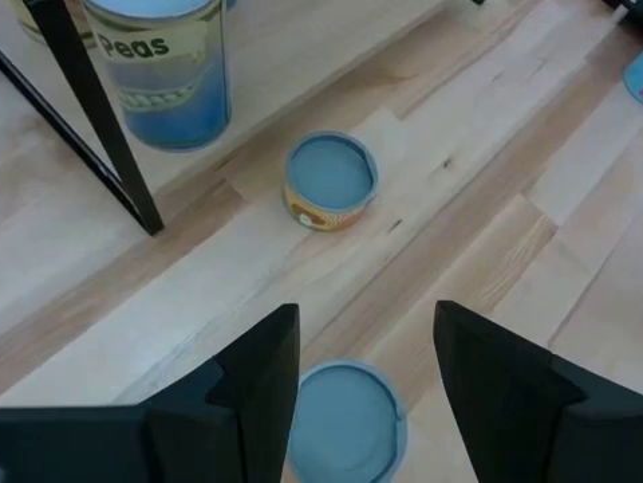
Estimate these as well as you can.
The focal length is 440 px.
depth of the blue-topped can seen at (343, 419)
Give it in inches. Looks like 8.7 in.
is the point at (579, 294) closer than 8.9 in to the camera No.
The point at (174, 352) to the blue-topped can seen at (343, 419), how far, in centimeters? They're about 11.6 cm apart.
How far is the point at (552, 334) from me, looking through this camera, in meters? It's about 0.316 m away.
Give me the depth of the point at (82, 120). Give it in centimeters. 27.0 cm.
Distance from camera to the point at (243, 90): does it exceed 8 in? Yes.
